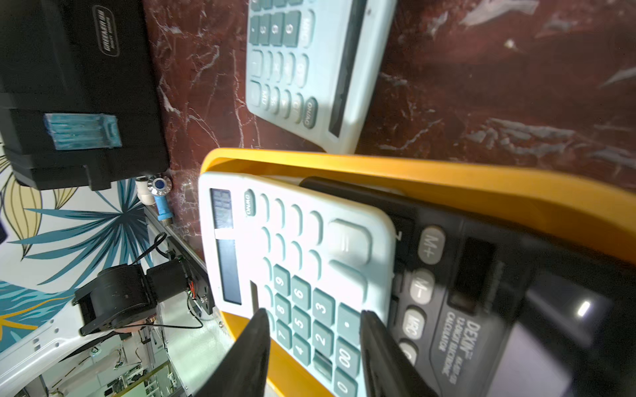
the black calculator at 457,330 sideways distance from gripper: Right by 65 millimeters
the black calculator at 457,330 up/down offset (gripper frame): Down by 7 millimeters
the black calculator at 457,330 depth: 100 millimeters
